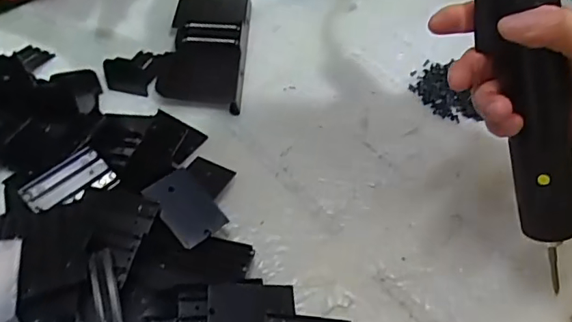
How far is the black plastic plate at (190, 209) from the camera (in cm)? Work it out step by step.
Edges: (162, 178), (208, 237)
Physical span ≈ 5.3 cm
Span in the image = √((208 − 162)² + (237 − 178)²) = 75 px
Focal length ≈ 520 px
Depth = focal length × physical span ÷ span in the image = 520 × 5.3 ÷ 75 = 36.7 cm
